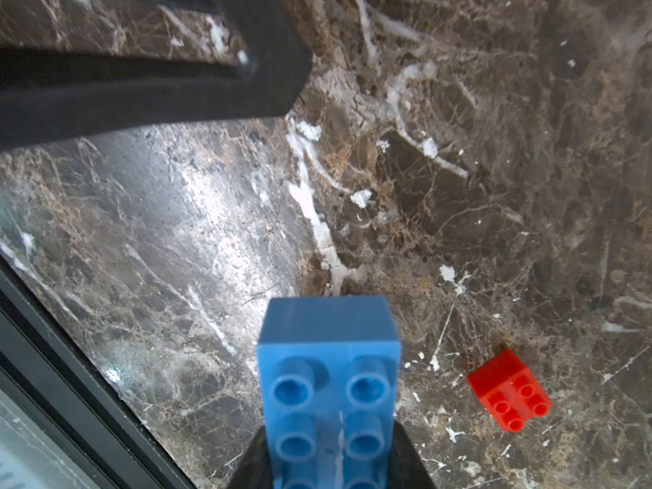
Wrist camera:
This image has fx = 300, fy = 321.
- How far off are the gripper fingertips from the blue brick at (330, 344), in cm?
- roughly 4.5cm
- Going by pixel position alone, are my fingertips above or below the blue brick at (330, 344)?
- below
